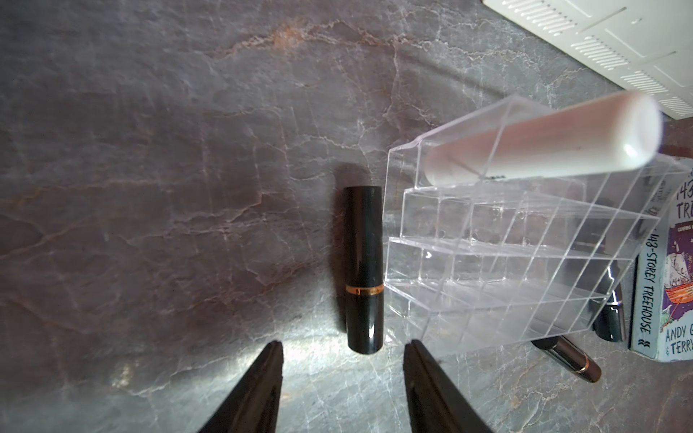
Question: If the organizer seen at (487, 262) slid sideways at a constant speed, which way, right or left, would get it out of the photo later?
Answer: Left

Question: After spinning the image half a turn, is the organizer seen at (487, 262) on the left-hand side?
Answer: Yes

